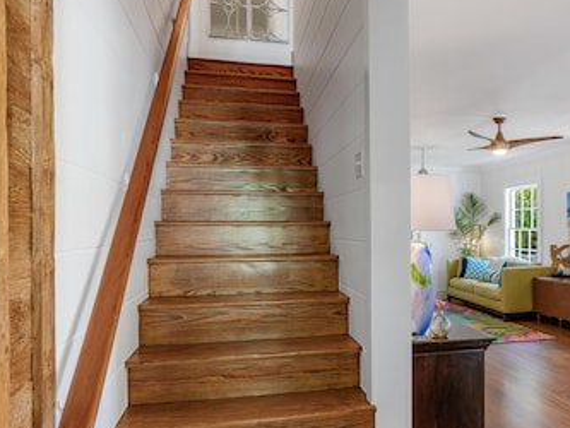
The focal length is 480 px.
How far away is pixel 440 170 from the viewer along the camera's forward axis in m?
8.56

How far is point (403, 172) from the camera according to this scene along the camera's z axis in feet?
5.97

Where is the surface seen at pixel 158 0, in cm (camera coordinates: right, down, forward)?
(-69, -121, 293)

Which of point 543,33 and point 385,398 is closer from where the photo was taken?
point 385,398

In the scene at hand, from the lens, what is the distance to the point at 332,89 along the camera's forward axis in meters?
2.58

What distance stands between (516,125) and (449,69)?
219 centimetres

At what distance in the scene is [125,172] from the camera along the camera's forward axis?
6.50ft

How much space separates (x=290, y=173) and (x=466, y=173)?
6.63 m

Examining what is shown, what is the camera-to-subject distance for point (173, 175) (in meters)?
3.03

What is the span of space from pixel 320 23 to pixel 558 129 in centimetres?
389

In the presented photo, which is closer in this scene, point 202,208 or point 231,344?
point 231,344

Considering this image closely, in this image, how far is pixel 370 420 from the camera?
5.87 ft

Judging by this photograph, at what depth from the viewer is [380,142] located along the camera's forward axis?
181cm

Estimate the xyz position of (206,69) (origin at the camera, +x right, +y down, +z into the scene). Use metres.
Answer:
(-0.64, -1.25, 4.38)

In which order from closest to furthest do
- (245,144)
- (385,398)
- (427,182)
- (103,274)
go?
1. (103,274)
2. (385,398)
3. (427,182)
4. (245,144)

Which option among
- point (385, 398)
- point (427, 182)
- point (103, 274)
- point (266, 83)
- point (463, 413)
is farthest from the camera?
point (266, 83)

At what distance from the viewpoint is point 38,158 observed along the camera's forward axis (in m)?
1.13

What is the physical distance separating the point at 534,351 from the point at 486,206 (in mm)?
4144

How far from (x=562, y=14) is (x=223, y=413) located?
272cm

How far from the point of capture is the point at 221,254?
2.66 meters

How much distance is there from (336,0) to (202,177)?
128 centimetres

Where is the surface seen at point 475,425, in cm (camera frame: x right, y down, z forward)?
(91, 101, 212)

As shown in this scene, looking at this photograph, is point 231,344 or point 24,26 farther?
point 231,344
